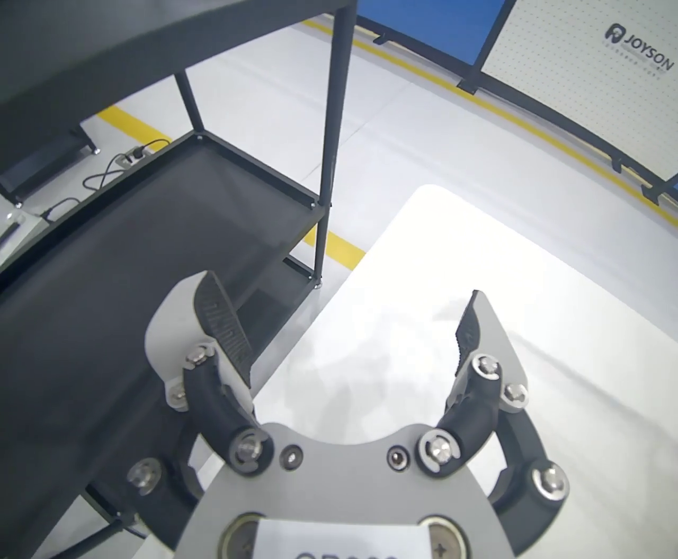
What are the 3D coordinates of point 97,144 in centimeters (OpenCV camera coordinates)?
(-109.4, -59.1, 103.0)

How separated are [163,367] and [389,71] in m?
2.16

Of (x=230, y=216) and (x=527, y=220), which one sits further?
(x=527, y=220)

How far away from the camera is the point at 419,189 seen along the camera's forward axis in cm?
30.9

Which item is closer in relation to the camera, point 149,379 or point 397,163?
point 149,379

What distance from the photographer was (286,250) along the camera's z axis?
0.48 m

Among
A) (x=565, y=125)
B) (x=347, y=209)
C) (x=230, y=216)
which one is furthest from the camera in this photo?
(x=565, y=125)

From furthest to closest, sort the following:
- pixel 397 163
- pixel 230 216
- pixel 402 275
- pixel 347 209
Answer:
pixel 397 163 → pixel 347 209 → pixel 230 216 → pixel 402 275

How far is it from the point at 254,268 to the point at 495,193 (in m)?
1.31

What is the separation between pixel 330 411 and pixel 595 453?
243 mm

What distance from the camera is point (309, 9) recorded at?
212 millimetres

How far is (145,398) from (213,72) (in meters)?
1.73

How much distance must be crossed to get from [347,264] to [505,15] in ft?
5.87

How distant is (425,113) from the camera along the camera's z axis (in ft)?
4.90

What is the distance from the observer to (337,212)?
107.1 cm

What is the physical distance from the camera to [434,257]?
10.60 inches

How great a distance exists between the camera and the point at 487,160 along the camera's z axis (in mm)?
1390

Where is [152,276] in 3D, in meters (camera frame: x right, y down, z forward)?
(-0.337, -0.005, 0.427)

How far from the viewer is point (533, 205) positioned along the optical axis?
128.8 centimetres

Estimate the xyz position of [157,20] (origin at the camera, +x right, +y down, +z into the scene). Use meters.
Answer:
(-0.115, -0.157, 0.137)

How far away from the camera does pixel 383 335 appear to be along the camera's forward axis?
0.735 ft

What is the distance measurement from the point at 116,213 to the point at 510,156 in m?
1.82

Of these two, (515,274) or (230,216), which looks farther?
(230,216)
